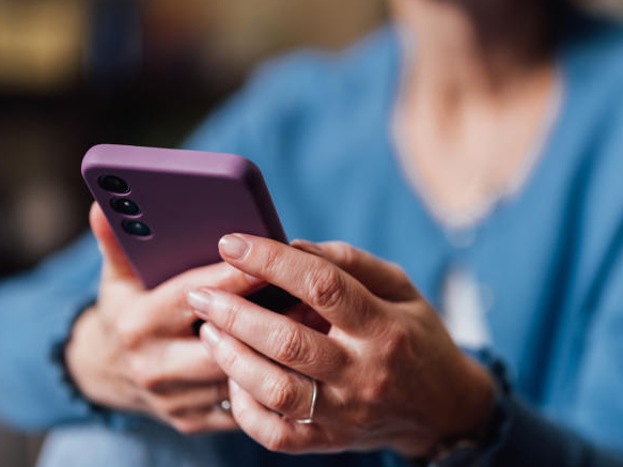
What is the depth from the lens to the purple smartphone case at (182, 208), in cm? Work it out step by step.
Edge pixels: (82, 159), (285, 241)
Real span parallel to the image plane ≈ 11.0 cm
Span in the image = √((285 − 82)² + (241 − 159)²) = 219 px
Focal length ≈ 860 px
Depth = focal length × real span / span in the image = 860 × 11.0 / 219 = 43.2 cm
